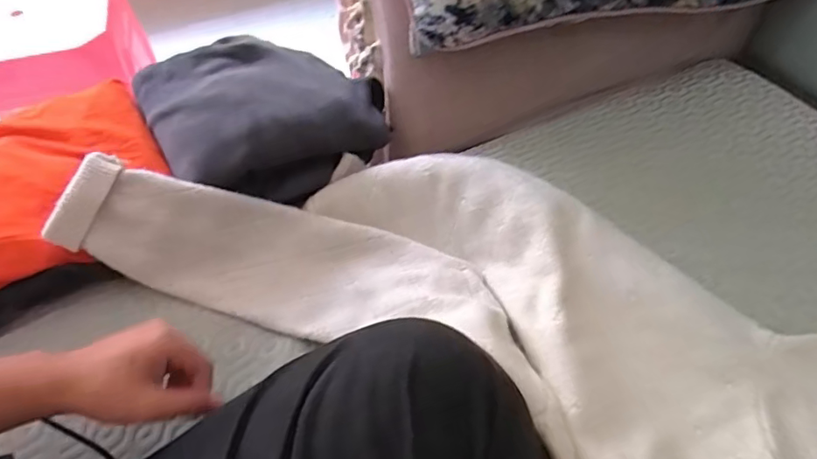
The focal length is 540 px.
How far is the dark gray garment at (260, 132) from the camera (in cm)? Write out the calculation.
Endpoints: (133, 82), (388, 142)
Physical span ~ 32.3 cm
Apparent span = sqrt((388 - 133)**2 + (142 - 82)**2) = 262 px
Depth = focal length * physical span / apparent span = 540 * 32.3 / 262 = 66.6 cm
